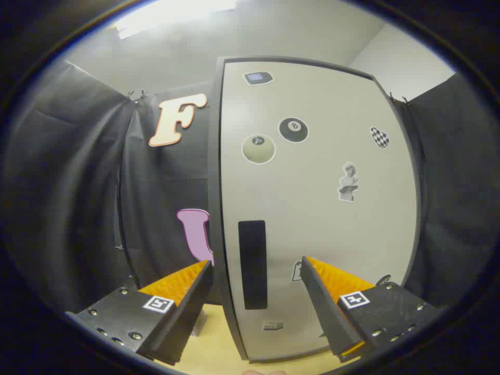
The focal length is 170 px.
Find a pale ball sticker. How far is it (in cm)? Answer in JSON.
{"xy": [259, 149], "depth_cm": 17.7}
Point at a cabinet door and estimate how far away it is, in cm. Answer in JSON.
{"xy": [315, 208], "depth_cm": 17.3}
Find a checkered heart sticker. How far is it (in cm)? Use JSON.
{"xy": [379, 138], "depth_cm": 18.7}
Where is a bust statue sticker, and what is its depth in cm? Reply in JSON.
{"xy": [348, 181], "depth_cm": 17.9}
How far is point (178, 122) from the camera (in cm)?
51.0
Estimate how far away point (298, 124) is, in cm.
18.3
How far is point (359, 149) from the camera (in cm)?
18.3
